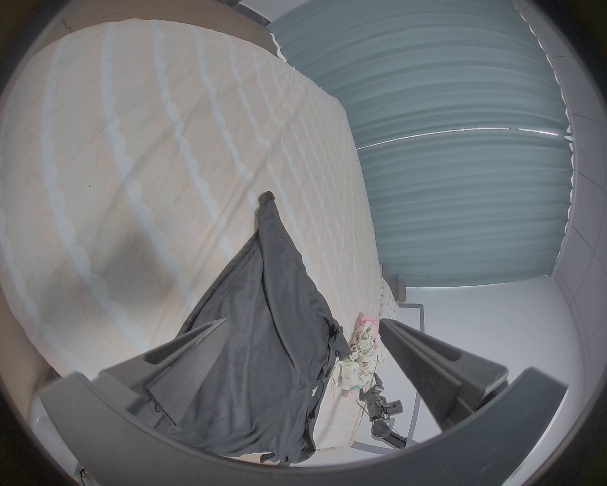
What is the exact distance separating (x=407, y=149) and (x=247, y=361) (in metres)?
1.65

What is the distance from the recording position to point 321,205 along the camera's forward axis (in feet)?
1.49

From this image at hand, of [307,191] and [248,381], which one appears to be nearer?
[248,381]

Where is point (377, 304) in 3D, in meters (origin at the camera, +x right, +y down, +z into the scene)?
(0.604, 0.500, 1.219)

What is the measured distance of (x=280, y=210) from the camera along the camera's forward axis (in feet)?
0.99

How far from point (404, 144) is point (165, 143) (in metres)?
1.58

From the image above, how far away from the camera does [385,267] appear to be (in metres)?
1.87

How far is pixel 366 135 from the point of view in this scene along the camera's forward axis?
1218 mm

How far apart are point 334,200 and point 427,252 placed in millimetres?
1614

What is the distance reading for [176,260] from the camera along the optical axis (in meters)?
0.15

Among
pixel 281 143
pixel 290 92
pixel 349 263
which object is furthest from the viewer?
pixel 349 263

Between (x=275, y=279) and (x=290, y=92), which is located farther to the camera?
(x=290, y=92)

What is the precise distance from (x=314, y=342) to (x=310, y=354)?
3.0 centimetres

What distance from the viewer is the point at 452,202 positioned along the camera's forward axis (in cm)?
115.3

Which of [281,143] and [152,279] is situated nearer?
[152,279]

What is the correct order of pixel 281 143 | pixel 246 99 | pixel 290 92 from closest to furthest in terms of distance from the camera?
pixel 246 99 → pixel 281 143 → pixel 290 92

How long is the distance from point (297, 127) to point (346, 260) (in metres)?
0.48

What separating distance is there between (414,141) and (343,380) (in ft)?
5.47

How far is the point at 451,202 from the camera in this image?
1.16 meters

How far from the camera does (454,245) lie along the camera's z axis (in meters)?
1.33

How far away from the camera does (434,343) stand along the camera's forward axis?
0.05m

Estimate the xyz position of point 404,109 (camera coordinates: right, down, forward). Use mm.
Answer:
(821, -1072, 963)

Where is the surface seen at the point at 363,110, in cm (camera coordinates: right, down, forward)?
(51.3, -112.3, 110.9)
